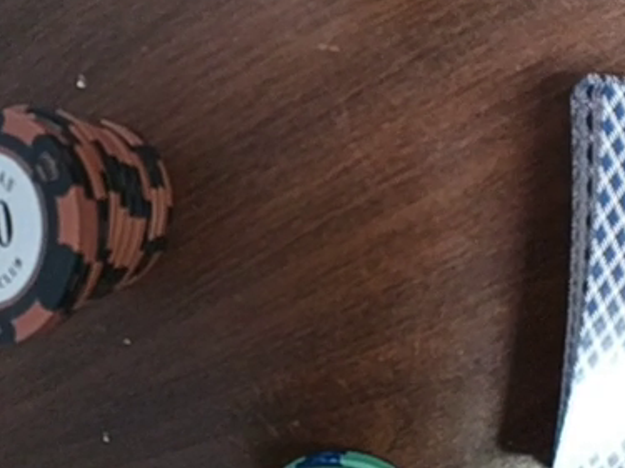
For this image, determine the depth of point (199, 275). -> 4.7 in.
Estimate depth: point (355, 42). -> 4.5 in.
What's the camera's distance to point (89, 388)? -> 4.9 in.
Can you measure point (69, 110) to point (89, 388)? -> 2.7 in.
Can you tell if point (69, 110) is more than 10 in away from the camera? -> No.
What is the distance between the camera and point (354, 267)? -> 4.5 in.
How far does point (262, 154) sit from point (355, 42)? -> 1.2 in.
How far is point (262, 154) from me, looking through this camera? -> 4.6 in.
